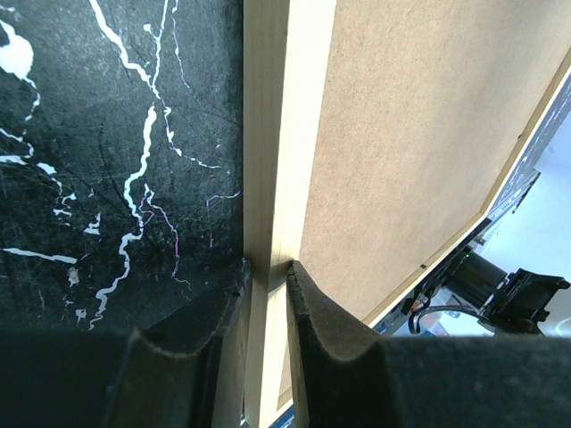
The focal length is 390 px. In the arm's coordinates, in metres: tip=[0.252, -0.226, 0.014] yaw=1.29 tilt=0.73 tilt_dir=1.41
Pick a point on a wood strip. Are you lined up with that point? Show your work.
Wood strip: at (287, 26)
Spot straight below the gripper: (265, 263)
Error right in the image ≈ 0.003 m
Error up in the image ≈ 0.088 m
Image right, in the arm's axes = (cos(yaw), sin(yaw)) = (cos(1.29), sin(1.29)) = (0.277, 0.961)
Image up, in the arm's axes = (-sin(yaw), cos(yaw)) = (-0.961, 0.277)
Move = error right × image right + error up × image up = 0.003 × (0.277, 0.961) + 0.088 × (-0.961, 0.277) = (-0.084, 0.027) m
New position = tip + move = (0.252, -0.226) + (-0.084, 0.027) = (0.168, -0.199) m
Length of the move = √((-0.084)² + 0.027²) = 0.088 m
Lined up (within 0.02 m)? 0.088 ≥ 0.02, so no
